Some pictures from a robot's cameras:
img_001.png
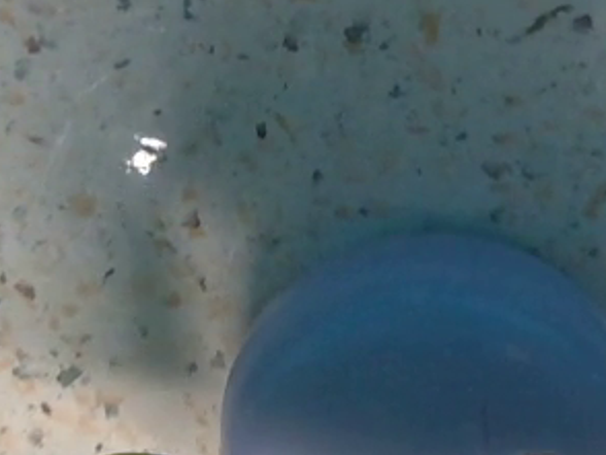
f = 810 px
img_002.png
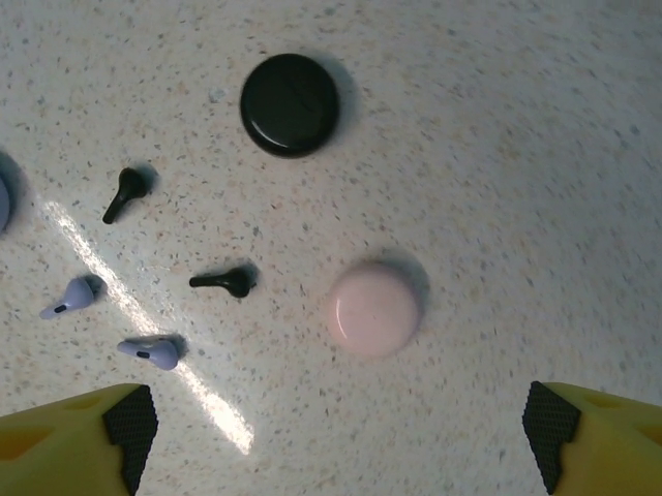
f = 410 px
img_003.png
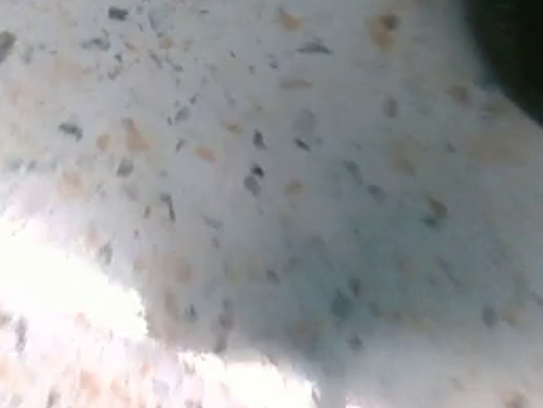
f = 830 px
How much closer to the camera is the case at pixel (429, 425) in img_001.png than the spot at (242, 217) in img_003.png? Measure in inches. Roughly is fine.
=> 1 inch
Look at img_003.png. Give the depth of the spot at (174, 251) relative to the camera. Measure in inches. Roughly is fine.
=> Around 4 inches
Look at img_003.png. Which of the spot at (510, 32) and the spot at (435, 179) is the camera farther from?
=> The spot at (435, 179)
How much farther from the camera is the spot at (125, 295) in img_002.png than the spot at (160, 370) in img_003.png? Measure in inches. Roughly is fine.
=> 4 inches
